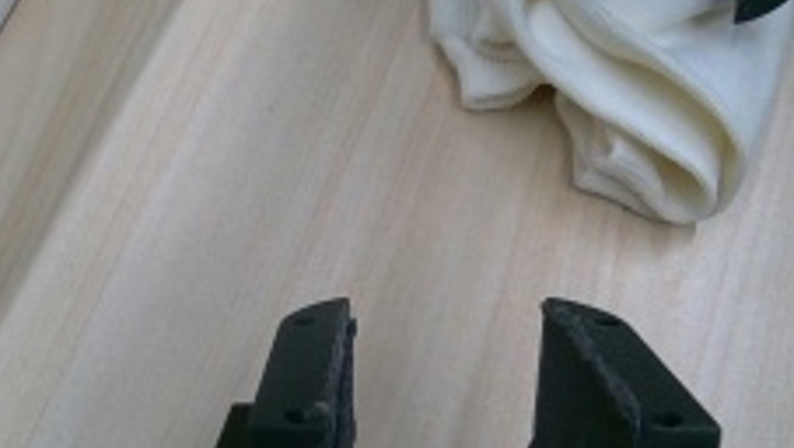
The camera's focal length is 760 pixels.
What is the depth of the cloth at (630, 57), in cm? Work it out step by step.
Real size ≈ 7.6 cm
Opposite edges: (445, 57), (781, 57)
Size in the image = 781 − 445 = 336 px
Distance from the camera = focal length × real size / size in the image = 760 × 7.6 / 336 = 17.2 cm
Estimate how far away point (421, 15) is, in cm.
19.5
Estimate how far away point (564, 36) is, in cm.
16.3
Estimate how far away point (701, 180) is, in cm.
16.5
